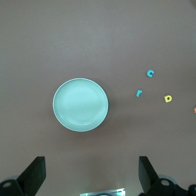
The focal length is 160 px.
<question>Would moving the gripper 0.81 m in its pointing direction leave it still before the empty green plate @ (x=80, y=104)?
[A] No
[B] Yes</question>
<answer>[A]</answer>
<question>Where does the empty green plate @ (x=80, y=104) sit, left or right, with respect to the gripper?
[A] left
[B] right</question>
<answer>[A]</answer>
